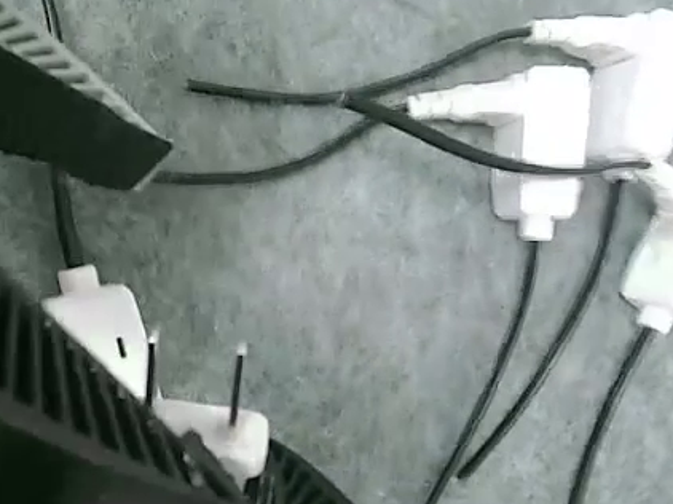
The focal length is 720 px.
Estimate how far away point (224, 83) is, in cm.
23.8
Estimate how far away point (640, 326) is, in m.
0.303
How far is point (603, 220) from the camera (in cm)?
29.0
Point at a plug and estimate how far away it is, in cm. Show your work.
Position in the image: (643, 56)
Edges: (617, 16), (617, 158)
Size in pixels = 158 - 16 = 142 px
Physical size ~ 4.9 cm
Distance = focal length * physical size / size in pixels = 720 * 4.9 / 142 = 24.8 cm
